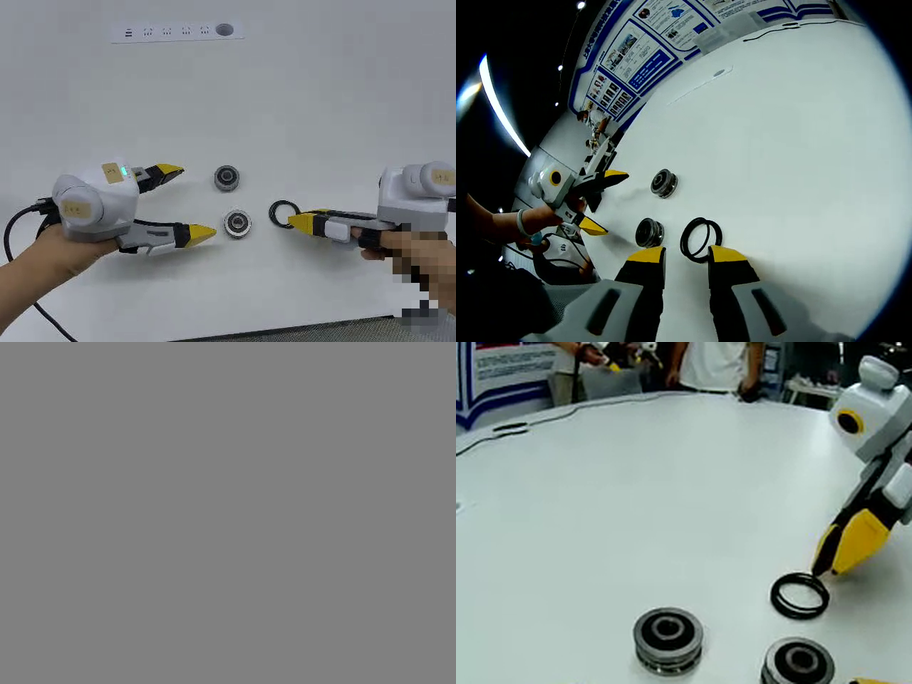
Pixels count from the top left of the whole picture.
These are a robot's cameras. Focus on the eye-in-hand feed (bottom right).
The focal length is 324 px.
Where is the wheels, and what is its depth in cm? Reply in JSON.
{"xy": [667, 640], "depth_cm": 17.6}
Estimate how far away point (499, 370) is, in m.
1.630
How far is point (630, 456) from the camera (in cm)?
52.8
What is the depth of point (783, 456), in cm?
59.3
